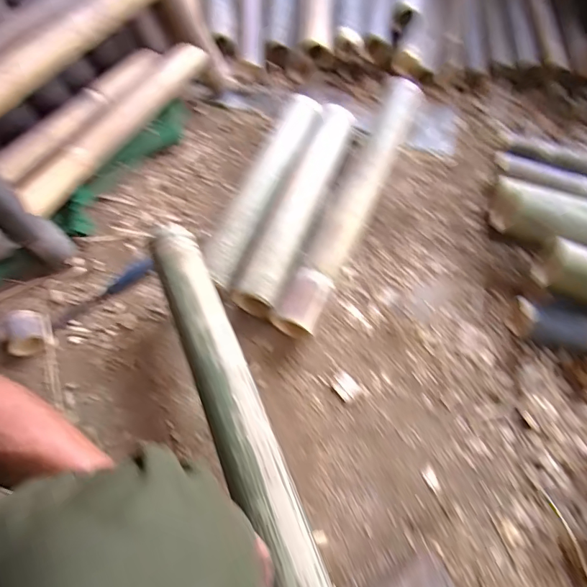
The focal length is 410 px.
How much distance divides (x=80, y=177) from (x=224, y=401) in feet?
1.670

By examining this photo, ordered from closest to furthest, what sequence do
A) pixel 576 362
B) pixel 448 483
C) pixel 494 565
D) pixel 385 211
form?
pixel 494 565 < pixel 448 483 < pixel 576 362 < pixel 385 211

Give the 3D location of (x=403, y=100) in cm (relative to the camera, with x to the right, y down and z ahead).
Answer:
(23.0, -40.2, 86.3)

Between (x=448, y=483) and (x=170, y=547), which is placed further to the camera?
(x=448, y=483)

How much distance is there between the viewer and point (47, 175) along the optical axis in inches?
28.11

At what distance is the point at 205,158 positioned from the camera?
907 mm

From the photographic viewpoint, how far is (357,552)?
1.838 feet

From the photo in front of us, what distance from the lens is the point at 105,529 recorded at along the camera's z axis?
0.502ft

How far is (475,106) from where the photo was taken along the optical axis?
990mm

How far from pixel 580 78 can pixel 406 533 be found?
103.4cm

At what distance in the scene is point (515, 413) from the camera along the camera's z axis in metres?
0.661

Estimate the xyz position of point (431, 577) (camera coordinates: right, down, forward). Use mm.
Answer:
(170, 348, 509)

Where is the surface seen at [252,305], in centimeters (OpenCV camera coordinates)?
(-6.8, 2.0, 69.5)

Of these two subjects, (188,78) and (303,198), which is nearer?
(303,198)

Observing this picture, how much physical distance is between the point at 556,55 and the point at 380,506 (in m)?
1.216

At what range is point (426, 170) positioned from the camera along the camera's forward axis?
0.894 m

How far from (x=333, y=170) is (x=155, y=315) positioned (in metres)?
0.449

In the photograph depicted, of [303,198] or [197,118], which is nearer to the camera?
[303,198]

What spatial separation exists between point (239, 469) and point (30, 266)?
0.544m

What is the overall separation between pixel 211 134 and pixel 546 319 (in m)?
0.775

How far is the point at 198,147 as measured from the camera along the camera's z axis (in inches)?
36.05

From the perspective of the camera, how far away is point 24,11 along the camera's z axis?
0.690 m

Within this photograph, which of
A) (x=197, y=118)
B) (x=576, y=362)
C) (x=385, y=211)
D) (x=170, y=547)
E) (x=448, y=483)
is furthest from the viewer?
(x=197, y=118)
